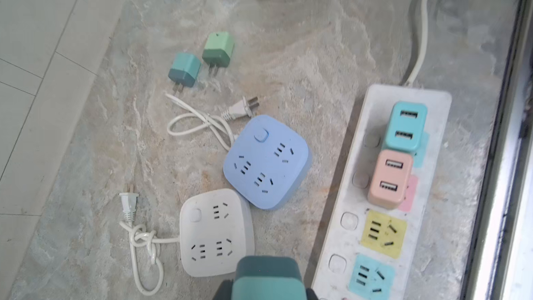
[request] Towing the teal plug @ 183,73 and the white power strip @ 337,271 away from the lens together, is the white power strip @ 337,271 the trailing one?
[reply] yes
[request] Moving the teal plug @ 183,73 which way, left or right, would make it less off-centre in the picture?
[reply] right
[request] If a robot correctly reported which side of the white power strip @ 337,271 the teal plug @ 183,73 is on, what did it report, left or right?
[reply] left
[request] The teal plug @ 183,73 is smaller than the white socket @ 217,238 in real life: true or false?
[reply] true
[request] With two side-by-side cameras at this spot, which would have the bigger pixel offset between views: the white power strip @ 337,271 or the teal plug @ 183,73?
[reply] the white power strip
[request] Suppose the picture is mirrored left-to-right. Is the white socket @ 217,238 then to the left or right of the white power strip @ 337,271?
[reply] right
